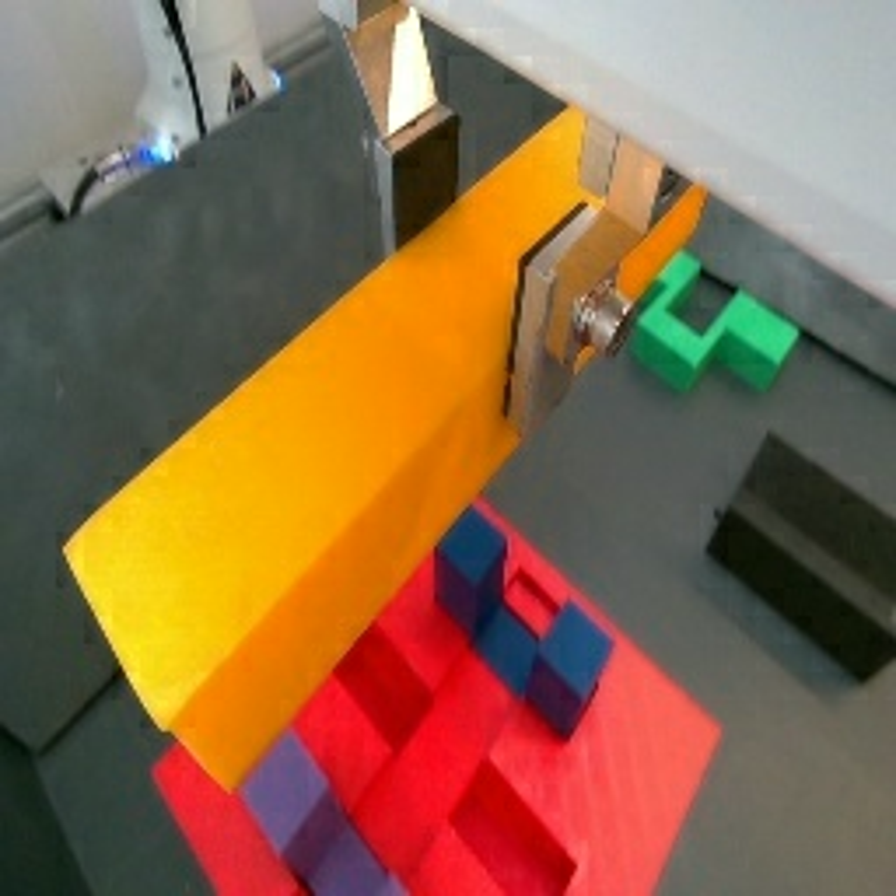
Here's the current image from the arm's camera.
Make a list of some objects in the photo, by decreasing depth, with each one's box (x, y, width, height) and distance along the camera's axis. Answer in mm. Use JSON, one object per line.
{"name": "green block", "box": [630, 252, 168, 140], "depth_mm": 496}
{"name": "black block", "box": [707, 434, 189, 245], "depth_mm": 425}
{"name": "black block", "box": [35, 679, 179, 217], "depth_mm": 350}
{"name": "blue block", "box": [476, 606, 63, 90], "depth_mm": 348}
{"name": "red board", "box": [158, 504, 563, 392], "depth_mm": 335}
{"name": "blue block", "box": [434, 508, 74, 129], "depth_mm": 305}
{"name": "blue block", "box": [525, 602, 87, 136], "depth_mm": 277}
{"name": "purple block", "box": [242, 732, 108, 146], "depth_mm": 249}

